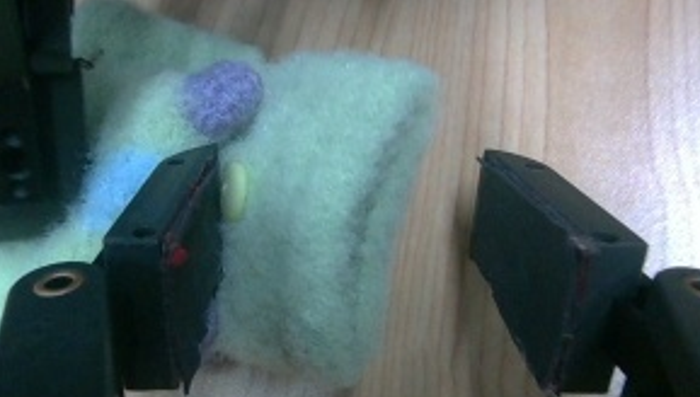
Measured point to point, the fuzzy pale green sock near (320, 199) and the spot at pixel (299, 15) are 8 cm apart.
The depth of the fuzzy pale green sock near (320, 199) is 9 cm.
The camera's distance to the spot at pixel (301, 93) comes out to 10 cm.
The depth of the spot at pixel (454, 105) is 13 cm.
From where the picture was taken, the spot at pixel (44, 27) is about 7 cm away.
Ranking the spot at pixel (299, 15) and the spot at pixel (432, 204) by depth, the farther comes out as the spot at pixel (299, 15).
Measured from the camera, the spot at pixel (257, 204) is 9 cm away.
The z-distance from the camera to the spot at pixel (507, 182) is 9 cm.
